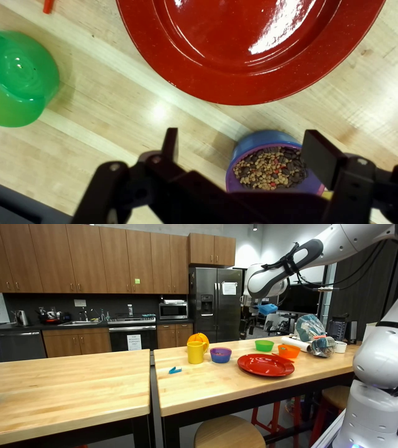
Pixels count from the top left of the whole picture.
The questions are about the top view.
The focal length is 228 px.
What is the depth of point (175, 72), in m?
0.261
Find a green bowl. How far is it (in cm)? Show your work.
Location: (28, 78)
Opposite edges: (29, 36), (29, 123)
Size in the image = 123 - 36 = 87 px
True size: about 10.5 cm
Distance from the camera = focal length * true size / size in the image = 228 * 10.5 / 87 = 27.5 cm
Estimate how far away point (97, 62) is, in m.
0.288
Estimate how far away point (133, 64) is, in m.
0.285
